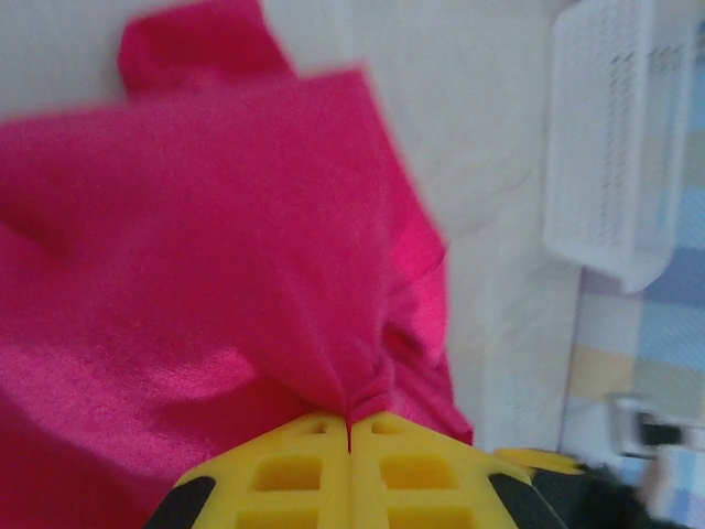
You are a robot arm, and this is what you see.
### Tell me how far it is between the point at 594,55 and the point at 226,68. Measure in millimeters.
They're about 428 millimeters apart.

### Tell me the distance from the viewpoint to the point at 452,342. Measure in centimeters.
Somewhere near 41.2 centimeters.

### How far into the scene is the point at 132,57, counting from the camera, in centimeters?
The point at 132,57 sits about 18.4 centimeters away.

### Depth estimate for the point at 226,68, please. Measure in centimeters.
It's roughly 20.2 centimeters from the lens.

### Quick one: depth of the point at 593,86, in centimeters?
45.8 centimeters from the camera.

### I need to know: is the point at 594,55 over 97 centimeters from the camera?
No

